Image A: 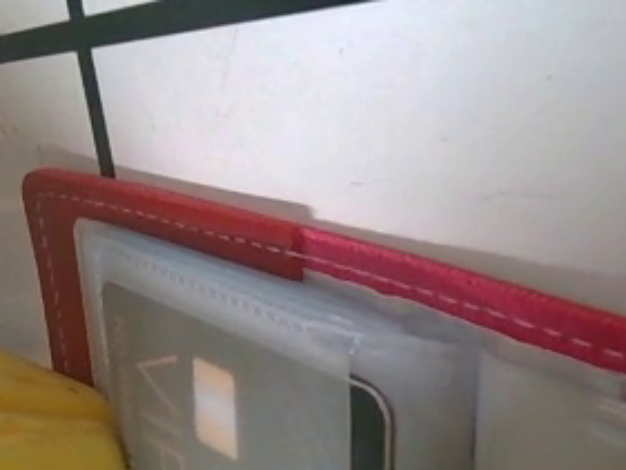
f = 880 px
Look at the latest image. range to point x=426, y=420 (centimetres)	8.0
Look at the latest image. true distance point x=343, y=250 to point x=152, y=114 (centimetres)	3.7
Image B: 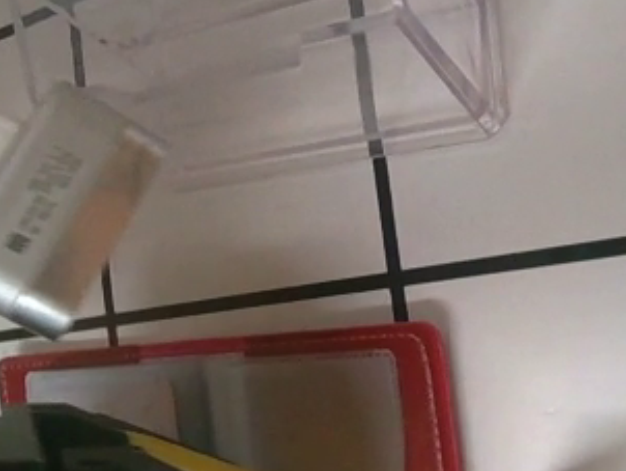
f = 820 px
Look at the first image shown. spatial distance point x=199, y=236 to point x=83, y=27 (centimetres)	3.5
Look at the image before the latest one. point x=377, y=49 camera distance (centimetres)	8.5
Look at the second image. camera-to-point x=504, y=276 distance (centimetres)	18.7
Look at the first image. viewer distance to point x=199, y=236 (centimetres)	10.8
